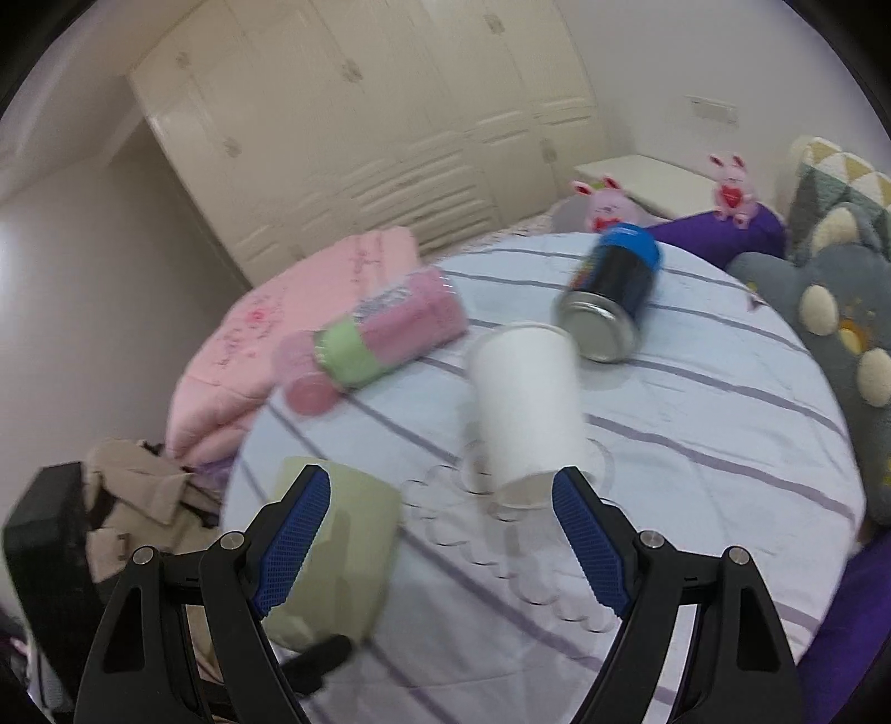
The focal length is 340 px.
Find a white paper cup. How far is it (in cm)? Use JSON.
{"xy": [521, 368], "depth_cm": 17.8}
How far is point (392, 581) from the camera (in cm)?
18.1
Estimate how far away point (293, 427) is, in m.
0.33
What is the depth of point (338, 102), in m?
1.29
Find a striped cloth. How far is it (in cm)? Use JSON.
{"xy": [719, 433], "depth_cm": 15.5}
